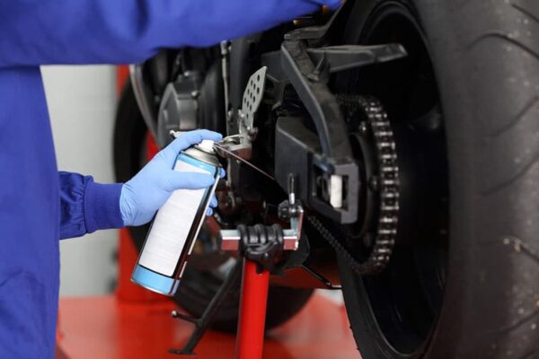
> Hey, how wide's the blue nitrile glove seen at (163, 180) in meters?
0.11 m.
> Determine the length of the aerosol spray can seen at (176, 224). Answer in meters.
0.23 m.
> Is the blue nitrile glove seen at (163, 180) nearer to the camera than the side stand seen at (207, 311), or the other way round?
The blue nitrile glove.
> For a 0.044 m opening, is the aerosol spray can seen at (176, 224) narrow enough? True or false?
False.
